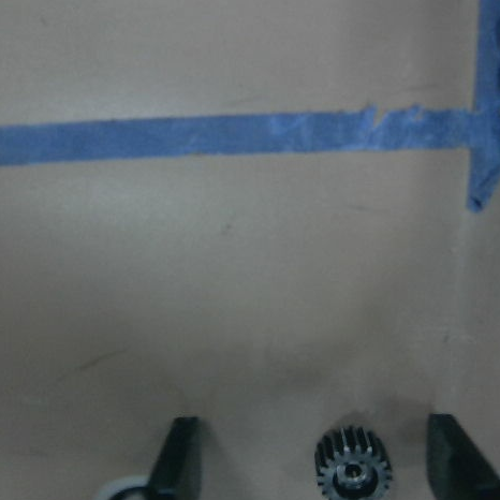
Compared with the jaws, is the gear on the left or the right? Right.
